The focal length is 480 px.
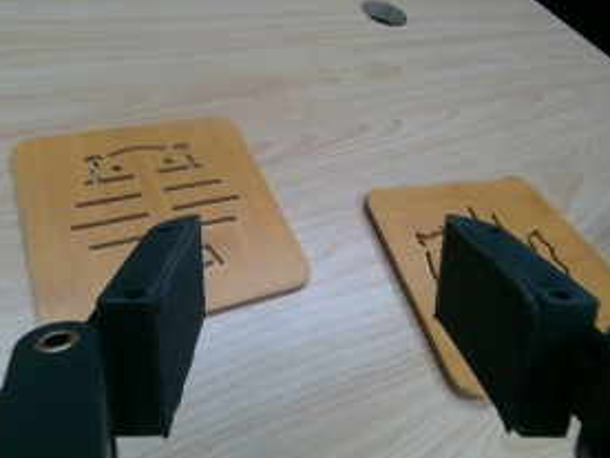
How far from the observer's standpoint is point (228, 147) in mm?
315

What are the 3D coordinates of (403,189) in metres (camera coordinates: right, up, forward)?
(0.065, 0.027, 0.327)

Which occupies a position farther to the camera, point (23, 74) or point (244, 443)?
point (23, 74)

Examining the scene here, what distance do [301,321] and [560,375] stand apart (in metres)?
0.184

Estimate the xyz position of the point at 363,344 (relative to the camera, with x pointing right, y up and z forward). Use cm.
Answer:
(3.0, -6.0, 25.4)

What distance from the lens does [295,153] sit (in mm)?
331

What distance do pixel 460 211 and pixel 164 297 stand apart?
0.931 ft

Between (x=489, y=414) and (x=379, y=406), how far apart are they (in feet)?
0.195

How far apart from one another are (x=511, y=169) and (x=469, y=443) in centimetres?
22.5

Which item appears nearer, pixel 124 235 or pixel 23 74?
pixel 124 235

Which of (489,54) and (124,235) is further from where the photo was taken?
(489,54)

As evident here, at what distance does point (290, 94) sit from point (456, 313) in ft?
0.992

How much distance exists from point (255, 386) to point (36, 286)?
11.5 centimetres

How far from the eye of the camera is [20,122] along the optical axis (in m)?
0.284

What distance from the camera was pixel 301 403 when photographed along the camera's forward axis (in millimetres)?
226

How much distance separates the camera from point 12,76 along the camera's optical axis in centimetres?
30.6

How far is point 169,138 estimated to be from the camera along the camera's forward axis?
30.5cm

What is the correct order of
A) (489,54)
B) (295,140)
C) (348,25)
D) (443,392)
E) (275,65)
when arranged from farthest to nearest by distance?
(489,54) → (348,25) → (275,65) → (295,140) → (443,392)

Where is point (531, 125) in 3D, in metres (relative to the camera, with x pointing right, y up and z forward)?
(0.197, 0.091, 0.430)

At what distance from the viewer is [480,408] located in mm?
250

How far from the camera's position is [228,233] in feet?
0.890

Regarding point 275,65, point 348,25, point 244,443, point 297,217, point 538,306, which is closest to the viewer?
point 538,306

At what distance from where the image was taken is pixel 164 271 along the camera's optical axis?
0.256 feet
